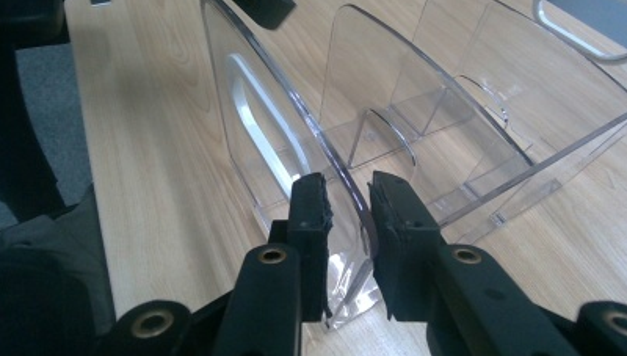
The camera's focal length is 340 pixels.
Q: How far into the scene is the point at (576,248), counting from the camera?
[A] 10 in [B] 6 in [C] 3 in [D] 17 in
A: A
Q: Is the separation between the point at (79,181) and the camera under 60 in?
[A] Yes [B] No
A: A
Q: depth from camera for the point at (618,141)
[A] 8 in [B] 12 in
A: B
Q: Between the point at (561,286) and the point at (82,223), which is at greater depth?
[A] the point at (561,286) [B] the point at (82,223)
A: B
